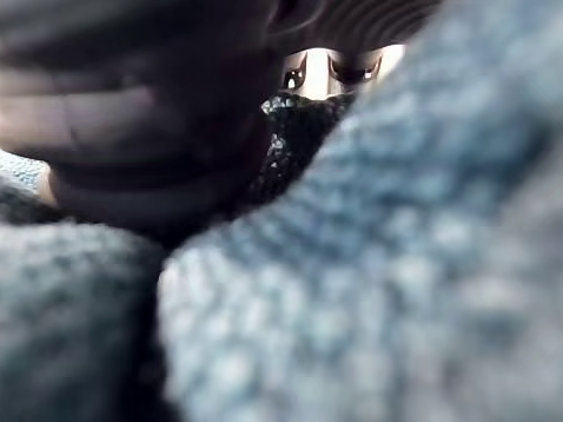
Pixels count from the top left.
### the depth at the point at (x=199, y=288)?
3.8 cm

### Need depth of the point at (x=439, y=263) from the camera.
2.8 cm

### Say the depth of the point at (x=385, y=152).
3.3 cm

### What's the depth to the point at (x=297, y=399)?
2.8 cm

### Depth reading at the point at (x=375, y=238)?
3.2 cm

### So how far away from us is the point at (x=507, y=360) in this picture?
2.5 cm

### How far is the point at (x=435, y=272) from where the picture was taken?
2.8 cm

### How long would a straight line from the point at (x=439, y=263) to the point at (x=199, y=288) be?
2.4 cm

